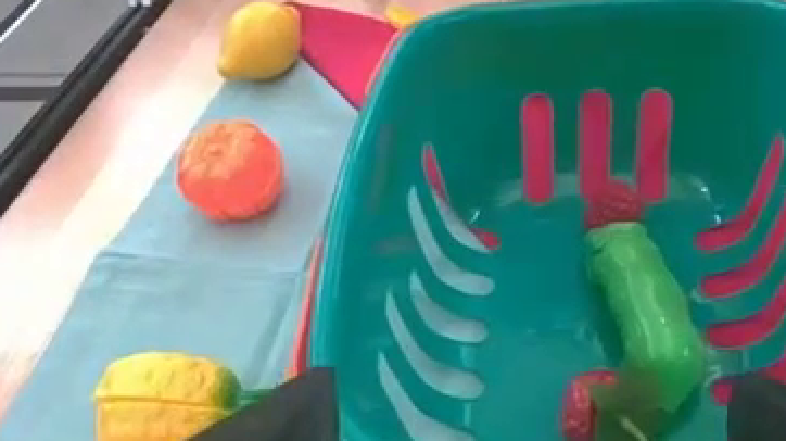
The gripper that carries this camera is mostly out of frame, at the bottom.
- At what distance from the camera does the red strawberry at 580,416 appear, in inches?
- 10.2 inches
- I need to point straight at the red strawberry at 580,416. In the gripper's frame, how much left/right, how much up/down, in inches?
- 1.3 inches to the right / 2.9 inches down
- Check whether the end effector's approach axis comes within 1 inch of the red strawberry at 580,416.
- No
